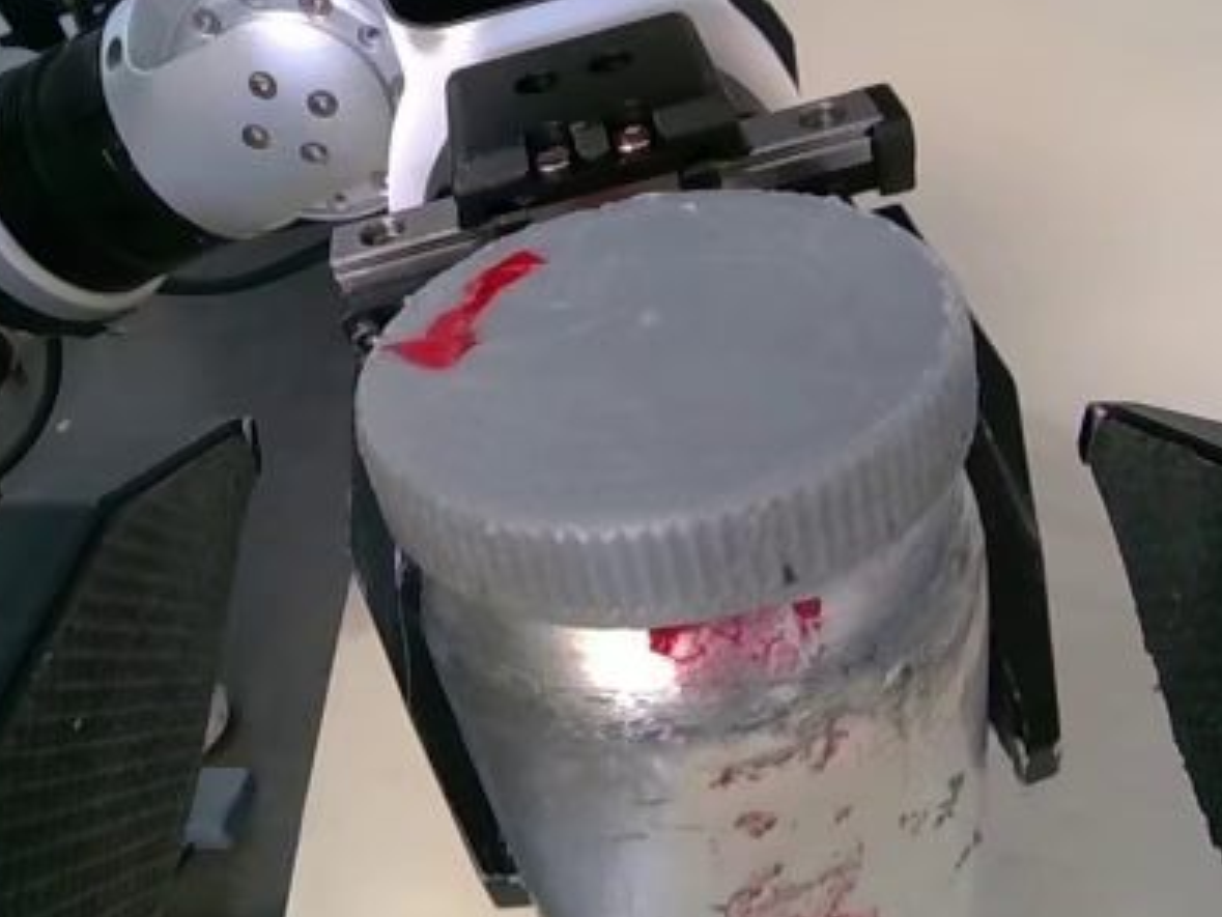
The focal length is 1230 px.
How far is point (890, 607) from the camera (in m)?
0.084
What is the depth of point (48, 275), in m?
0.270
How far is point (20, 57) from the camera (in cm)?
27.4
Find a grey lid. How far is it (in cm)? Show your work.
Pixel: (707, 399)
Opposite edges: (363, 443), (975, 375)
Size in pixels = √((975 - 363)² + (443 - 375)²) = 616 px
Physical size ≈ 4.3 cm
Depth = focal length · physical size / size in pixels = 1230 · 4.3 / 616 = 8.6 cm
